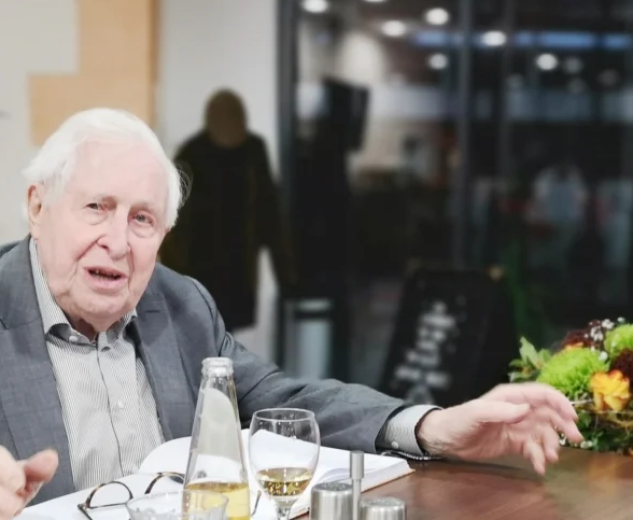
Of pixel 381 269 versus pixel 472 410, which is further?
pixel 381 269

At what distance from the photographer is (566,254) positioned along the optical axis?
5.34 m

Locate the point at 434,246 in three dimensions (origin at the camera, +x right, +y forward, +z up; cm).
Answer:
(62, 553, 7)

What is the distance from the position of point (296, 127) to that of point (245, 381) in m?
3.60

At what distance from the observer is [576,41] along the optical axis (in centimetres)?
525

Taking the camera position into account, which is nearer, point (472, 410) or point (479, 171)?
point (472, 410)

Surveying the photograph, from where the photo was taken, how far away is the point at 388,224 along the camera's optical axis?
5.60 metres

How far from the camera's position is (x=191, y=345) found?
2011mm

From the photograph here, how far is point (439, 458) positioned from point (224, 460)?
0.63m

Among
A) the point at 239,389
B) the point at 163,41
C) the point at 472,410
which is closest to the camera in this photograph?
the point at 472,410

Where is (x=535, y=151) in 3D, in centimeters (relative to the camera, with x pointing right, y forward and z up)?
(112, 536, 56)

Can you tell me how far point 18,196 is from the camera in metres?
4.60

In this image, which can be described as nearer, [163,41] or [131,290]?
[131,290]

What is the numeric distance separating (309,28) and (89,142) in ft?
12.6

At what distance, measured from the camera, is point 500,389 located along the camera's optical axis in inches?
66.2

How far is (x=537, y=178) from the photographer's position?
5370mm

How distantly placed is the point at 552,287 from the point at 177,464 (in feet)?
13.1

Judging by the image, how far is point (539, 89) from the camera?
5.33 m

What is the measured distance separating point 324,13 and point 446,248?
1379 millimetres

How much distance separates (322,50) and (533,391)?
13.4 feet

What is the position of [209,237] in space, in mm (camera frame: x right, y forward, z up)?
(-541, 5428, 116)

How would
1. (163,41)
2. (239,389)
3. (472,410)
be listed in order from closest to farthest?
(472,410) → (239,389) → (163,41)

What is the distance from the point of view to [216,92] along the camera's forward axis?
5.38 metres
